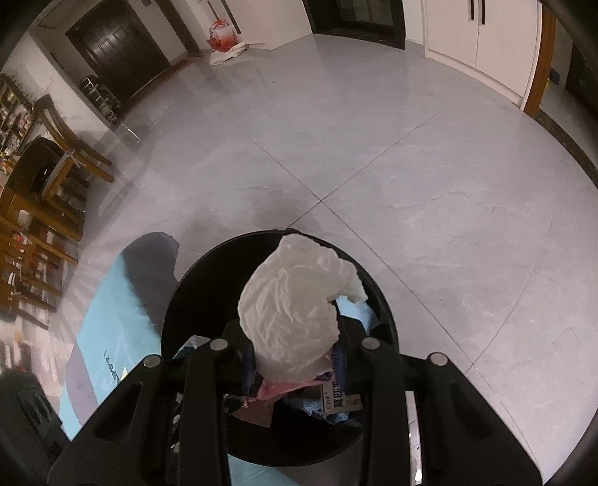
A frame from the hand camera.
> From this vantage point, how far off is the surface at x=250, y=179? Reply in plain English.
From where the picture was taken, the surface at x=250, y=179 is about 30.1 inches away.
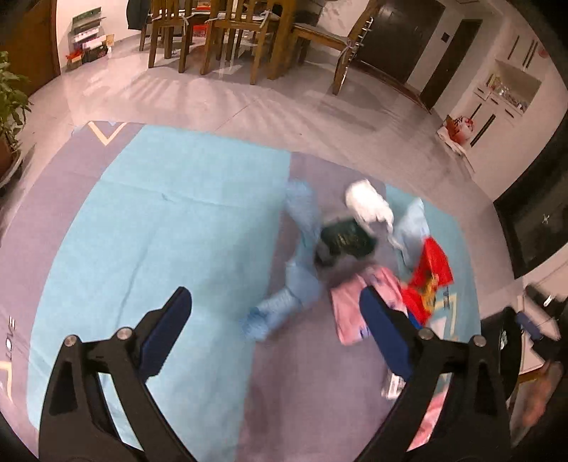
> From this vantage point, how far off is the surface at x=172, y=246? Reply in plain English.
From where the picture was taken, the surface at x=172, y=246 is about 8.3 inches away.
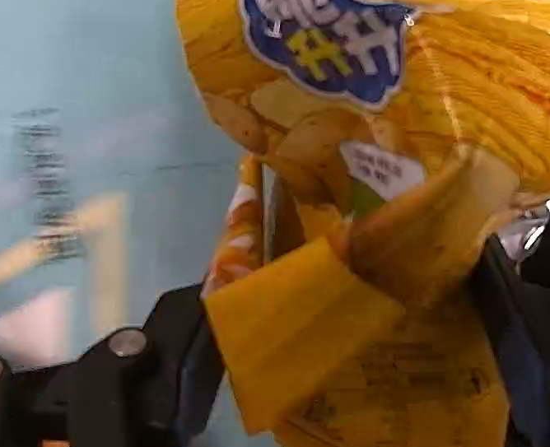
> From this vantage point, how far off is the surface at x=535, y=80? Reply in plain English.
From where the picture was taken, the surface at x=535, y=80 is about 2.7 inches away.
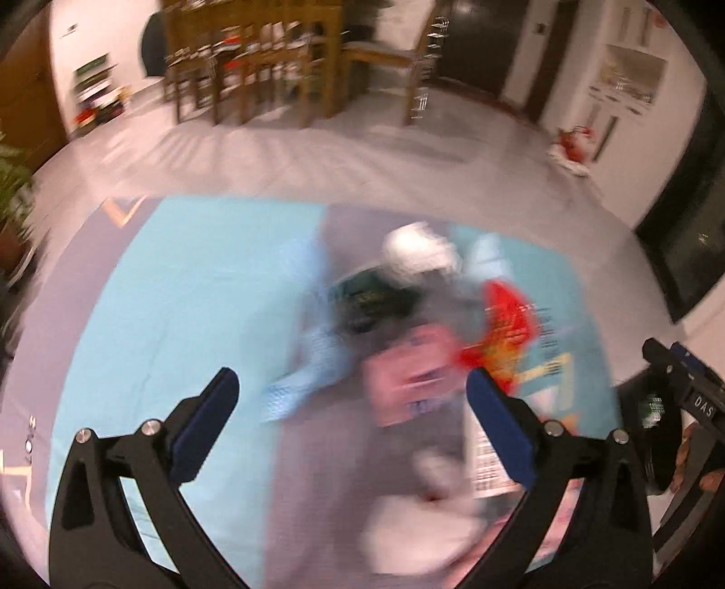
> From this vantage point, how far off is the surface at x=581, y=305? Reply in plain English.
From where the picture was taken, the surface at x=581, y=305 is about 11.9 inches away.
